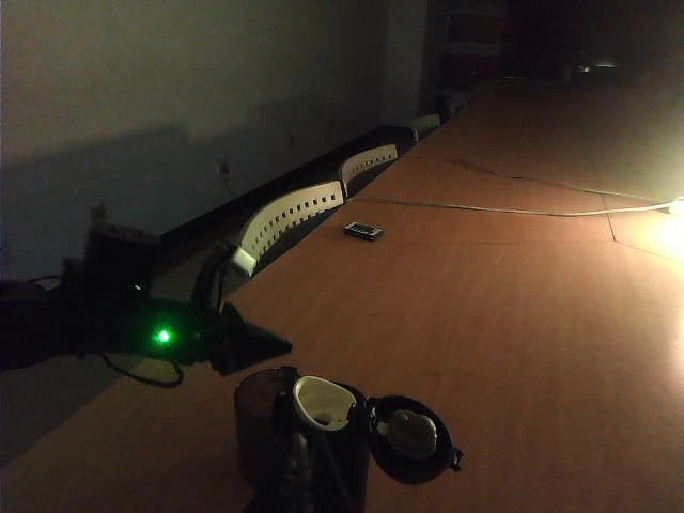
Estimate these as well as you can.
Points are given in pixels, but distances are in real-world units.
<question>What is the direct line distance between the spot at column 620, row 292 and the spot at column 190, row 121? Roughly is fine.</question>
<answer>2.6 metres.</answer>
<question>What's the depth of the spot at column 445, row 198 in this frame? Roughly is fine.</question>
<answer>1.4 metres.</answer>
<question>Distance of the spot at column 144, row 183 from the lens? Roughly is fine.</question>
<answer>2.6 metres.</answer>
<question>The spot at column 402, row 109 is how far from the spot at column 144, row 183? Roughly is fine.</question>
<answer>4.2 metres.</answer>
<question>At what distance from the camera does the spot at column 402, row 109 appear? Roughly is fine.</question>
<answer>6.1 metres.</answer>
<question>I want to know how far the spot at column 620, row 292 is from the camera. Roughly is fine.</question>
<answer>0.9 metres.</answer>
<question>Could you estimate how far the spot at column 190, row 121 is from the camera? Roughly is fine.</question>
<answer>2.9 metres.</answer>
<question>Please tell me the depth of the spot at column 577, row 210 as seen from the camera. Roughly is fine.</question>
<answer>1.4 metres.</answer>
